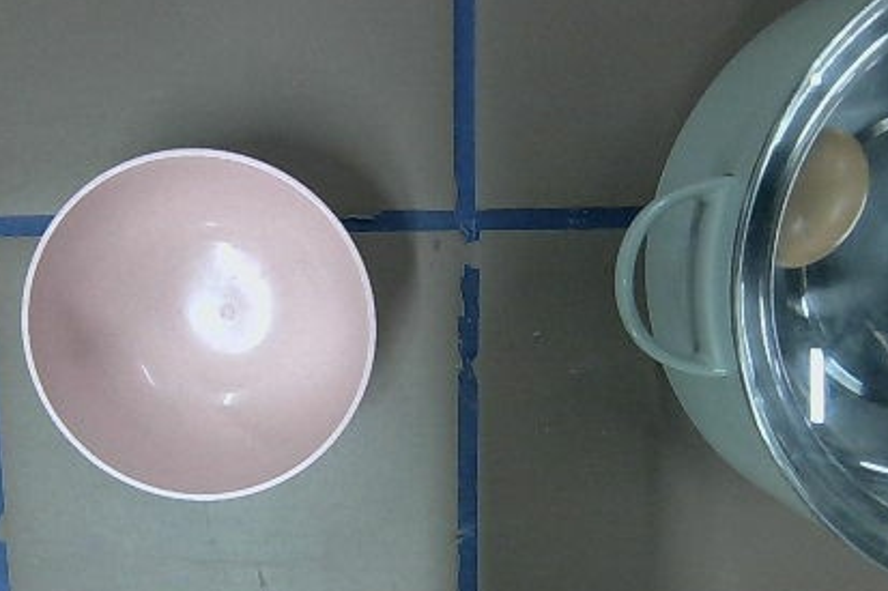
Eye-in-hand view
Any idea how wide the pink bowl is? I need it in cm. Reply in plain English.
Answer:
It measures about 14.9 centimetres.
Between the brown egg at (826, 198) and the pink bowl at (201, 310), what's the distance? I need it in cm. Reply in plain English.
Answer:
It comes to 28.5 centimetres.
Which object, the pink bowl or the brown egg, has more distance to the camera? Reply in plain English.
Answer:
Farther: the pink bowl
